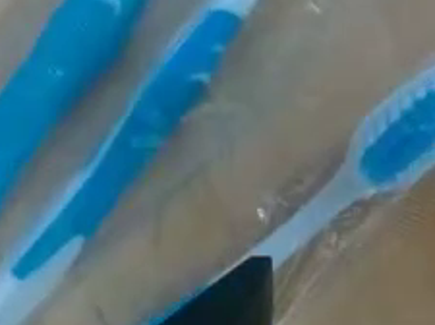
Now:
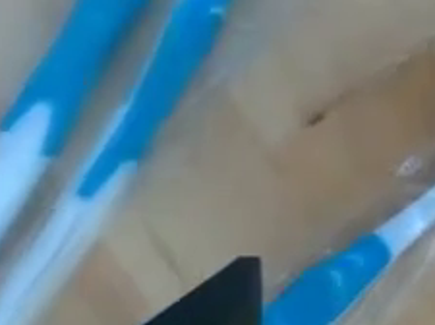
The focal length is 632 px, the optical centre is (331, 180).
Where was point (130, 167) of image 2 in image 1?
[78, 243]
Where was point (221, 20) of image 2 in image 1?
[203, 89]
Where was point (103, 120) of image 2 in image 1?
[53, 187]
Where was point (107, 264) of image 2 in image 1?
out of view
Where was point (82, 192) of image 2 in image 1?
[17, 269]
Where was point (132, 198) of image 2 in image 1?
[79, 278]
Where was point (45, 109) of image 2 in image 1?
out of view
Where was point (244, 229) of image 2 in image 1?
out of view
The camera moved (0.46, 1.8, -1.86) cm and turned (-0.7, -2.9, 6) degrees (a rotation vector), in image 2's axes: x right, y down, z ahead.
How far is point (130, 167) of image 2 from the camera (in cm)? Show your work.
In image 1: (78, 243)
Lens distortion: small
With the camera's turn undone = (78, 243) rotated by (0.7, 2.9, -6) degrees = (122, 258)
Shift in y = 258 - 167 = 91 px
Pixels from centre = 258 - 180 = 78 px
Depth = (focal length * move down - pixels from centre * move ahead) / shift = (632 * 1.8 - 78 * (-1.86)) / 91 = (1137.6 - (-145.08)) / 91 = 1282.68 / 91 = 14.1 cm
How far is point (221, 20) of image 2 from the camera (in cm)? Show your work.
In image 1: (203, 89)
Lens distortion: small
With the camera's turn undone = (203, 89) rotated by (0.7, 2.9, -6) degrees = (227, 94)
Shift in y = 94 - 20 = 74 px
Pixels from centre = 94 - 180 = -86 px
Depth = (focal length * move down - pixels from centre * move ahead) / shift = (632 * 1.8 - (-86) * (-1.86)) / 74 = (1137.6 - 159.96) / 74 = 977.64 / 74 = 13.2 cm
